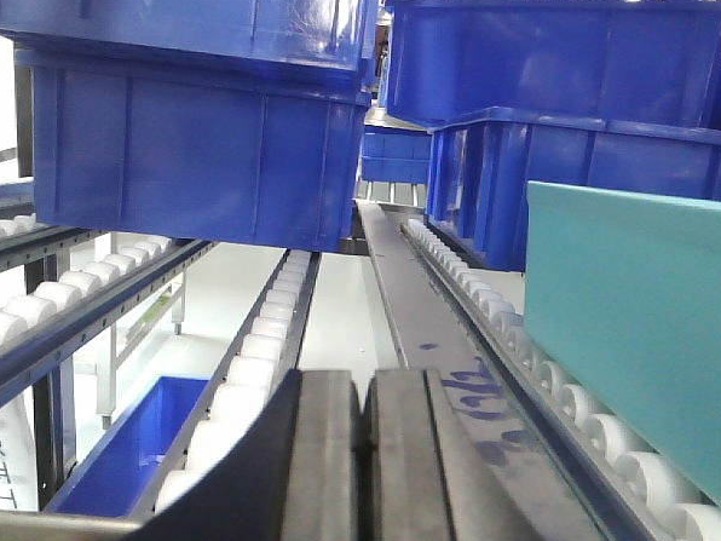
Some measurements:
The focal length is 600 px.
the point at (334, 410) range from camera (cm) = 9.9
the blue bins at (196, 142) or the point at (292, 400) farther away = blue bins at (196, 142)
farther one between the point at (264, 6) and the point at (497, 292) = point at (497, 292)
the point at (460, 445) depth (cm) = 8.8
